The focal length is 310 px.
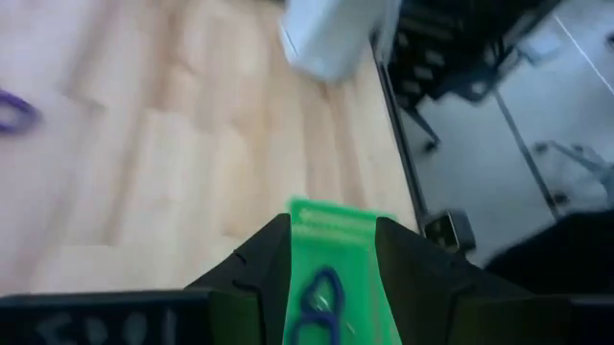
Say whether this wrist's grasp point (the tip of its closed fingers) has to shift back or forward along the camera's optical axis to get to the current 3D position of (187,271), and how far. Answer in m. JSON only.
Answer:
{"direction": "forward", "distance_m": 0.162}

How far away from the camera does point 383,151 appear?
43.5 centimetres

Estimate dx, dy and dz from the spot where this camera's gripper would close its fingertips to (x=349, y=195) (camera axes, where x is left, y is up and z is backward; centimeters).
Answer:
(-3.8, -0.6, -26.5)

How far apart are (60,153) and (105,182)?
0.167 feet

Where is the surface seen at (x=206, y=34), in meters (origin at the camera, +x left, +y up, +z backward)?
(0.145, 0.198, -0.435)

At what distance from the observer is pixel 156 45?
394 mm

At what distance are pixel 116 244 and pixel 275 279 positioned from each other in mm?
249

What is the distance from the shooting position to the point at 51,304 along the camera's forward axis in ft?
0.115

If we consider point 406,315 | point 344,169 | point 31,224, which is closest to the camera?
point 406,315

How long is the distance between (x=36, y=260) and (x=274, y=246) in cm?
26.6

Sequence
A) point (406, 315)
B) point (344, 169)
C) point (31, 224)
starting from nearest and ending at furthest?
point (406, 315) → point (31, 224) → point (344, 169)

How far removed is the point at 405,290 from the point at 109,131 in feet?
1.106

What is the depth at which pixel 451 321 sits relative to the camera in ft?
0.201

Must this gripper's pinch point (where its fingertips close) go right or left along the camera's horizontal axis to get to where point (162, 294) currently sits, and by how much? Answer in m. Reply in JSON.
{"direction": "left", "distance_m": 0.028}

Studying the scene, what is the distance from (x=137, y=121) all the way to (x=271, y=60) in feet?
0.677

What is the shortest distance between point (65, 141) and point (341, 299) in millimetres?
307

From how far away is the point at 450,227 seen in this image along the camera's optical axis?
0.312 meters

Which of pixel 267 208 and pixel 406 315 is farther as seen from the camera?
pixel 267 208

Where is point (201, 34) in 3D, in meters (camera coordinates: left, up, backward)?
(0.151, 0.195, -0.431)

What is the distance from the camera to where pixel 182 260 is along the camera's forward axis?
0.906ft

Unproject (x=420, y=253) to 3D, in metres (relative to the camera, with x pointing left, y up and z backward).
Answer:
(-0.027, -0.020, -0.077)

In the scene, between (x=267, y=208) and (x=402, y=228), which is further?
(x=267, y=208)

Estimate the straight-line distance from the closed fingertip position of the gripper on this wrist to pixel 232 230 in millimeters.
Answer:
216

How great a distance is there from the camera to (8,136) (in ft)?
0.929

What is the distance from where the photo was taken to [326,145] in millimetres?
405

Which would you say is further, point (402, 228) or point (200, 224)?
point (200, 224)

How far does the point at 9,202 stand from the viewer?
0.834ft
